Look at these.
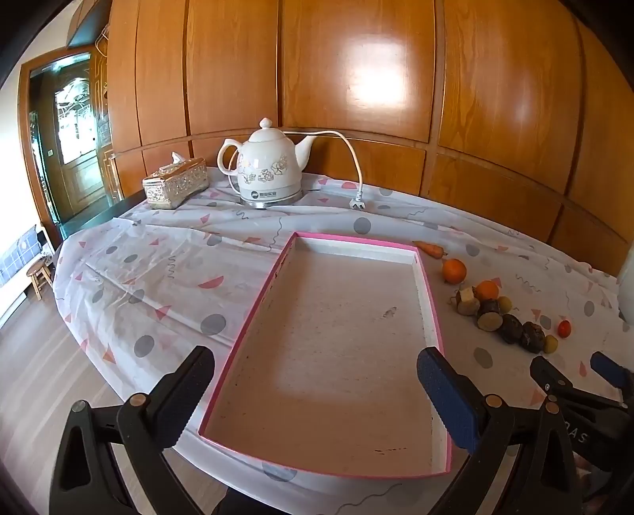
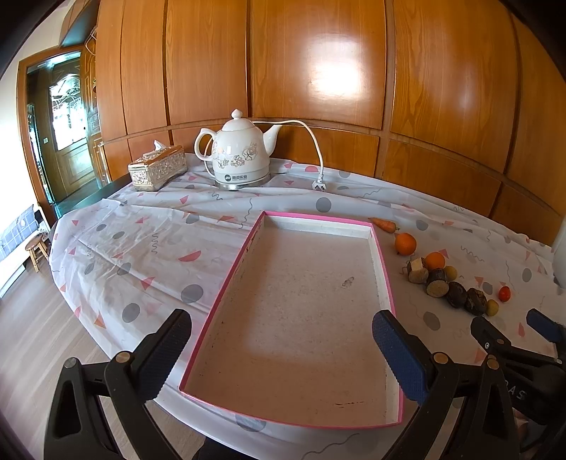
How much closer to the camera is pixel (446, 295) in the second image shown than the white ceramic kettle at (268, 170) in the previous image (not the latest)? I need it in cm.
22.3 cm
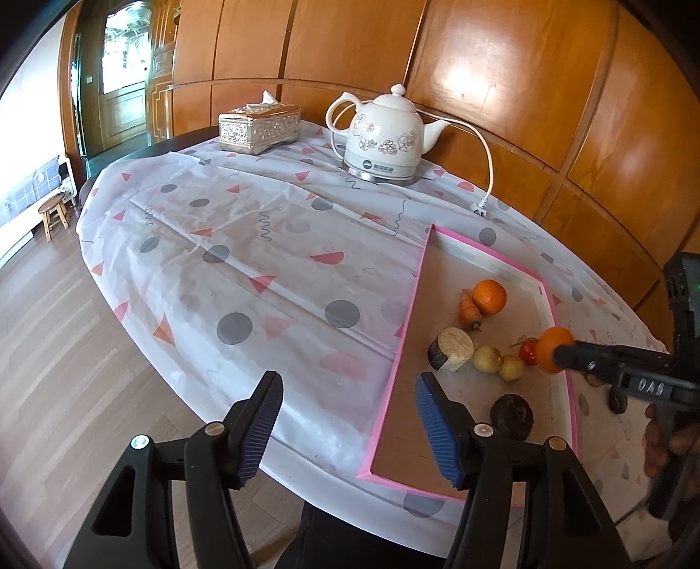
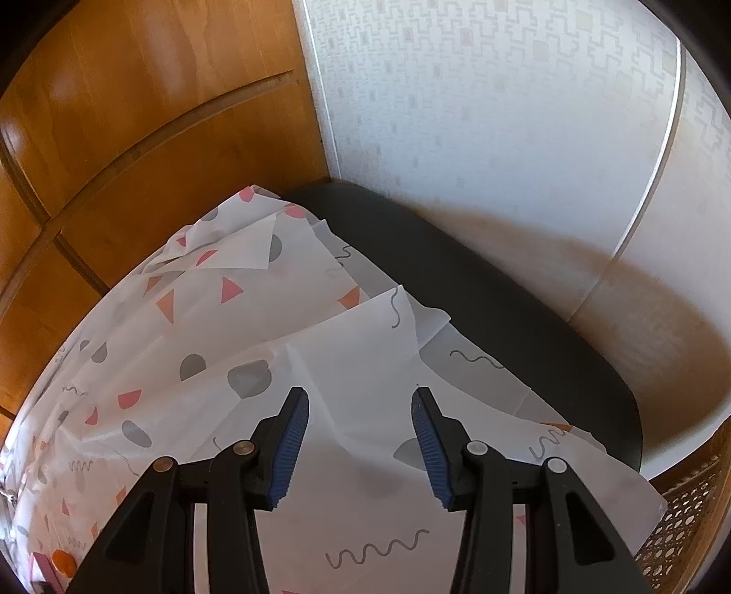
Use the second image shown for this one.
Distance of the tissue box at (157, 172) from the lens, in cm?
54.7 cm
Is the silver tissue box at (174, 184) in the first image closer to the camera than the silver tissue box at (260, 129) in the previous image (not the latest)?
no
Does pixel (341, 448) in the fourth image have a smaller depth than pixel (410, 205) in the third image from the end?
yes
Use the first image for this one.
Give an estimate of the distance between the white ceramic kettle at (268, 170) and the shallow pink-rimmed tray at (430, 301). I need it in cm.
40.0 cm
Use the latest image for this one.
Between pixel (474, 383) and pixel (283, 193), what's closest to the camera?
pixel (474, 383)
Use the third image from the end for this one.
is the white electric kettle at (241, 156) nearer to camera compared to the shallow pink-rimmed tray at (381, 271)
no
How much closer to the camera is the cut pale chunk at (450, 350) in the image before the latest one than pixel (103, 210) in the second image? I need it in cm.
28.4 cm
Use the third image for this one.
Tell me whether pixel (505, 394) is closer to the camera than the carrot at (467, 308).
yes
